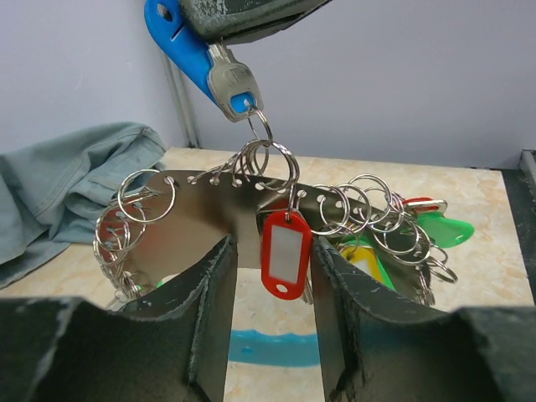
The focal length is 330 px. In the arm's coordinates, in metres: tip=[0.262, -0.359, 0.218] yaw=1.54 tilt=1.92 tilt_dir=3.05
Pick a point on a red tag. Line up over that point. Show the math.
Red tag: at (286, 249)
Going straight down, the gripper lands at: (274, 243)
Error right in the image: about 0.005 m
Error up in the image: about -0.009 m
Image right, in the arm's axes = (cos(yaw), sin(yaw)) = (cos(1.54), sin(1.54)) = (0.031, 1.000)
Image up, in the arm's axes = (-sin(yaw), cos(yaw)) = (-1.000, 0.031)
Move = error right * image right + error up * image up = 0.005 * (0.031, 1.000) + (-0.009) * (-1.000, 0.031) = (0.009, 0.005) m
Goal = tip + move = (0.262, -0.359) + (0.009, 0.005) = (0.271, -0.354) m
Distance to move = sqrt(0.009^2 + 0.005^2) = 0.010 m
Lined up already (within 0.02 m)? 0.010 < 0.02, so yes
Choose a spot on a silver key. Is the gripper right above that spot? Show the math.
Silver key: at (231, 79)
Going straight down, the gripper lands at: (274, 243)
Error right in the image: about -0.003 m
Error up in the image: about -0.003 m
Image right, in the arm's axes = (cos(yaw), sin(yaw)) = (cos(1.54), sin(1.54)) = (0.031, 1.000)
Image up, in the arm's axes = (-sin(yaw), cos(yaw)) = (-1.000, 0.031)
Move = error right * image right + error up * image up = -0.003 * (0.031, 1.000) + (-0.003) * (-1.000, 0.031) = (0.003, -0.003) m
Goal = tip + move = (0.262, -0.359) + (0.003, -0.003) = (0.265, -0.362) m
Distance to move = sqrt(0.003^2 + (-0.003)^2) = 0.004 m
Lined up (within 0.02 m)? 0.004 < 0.02, so yes
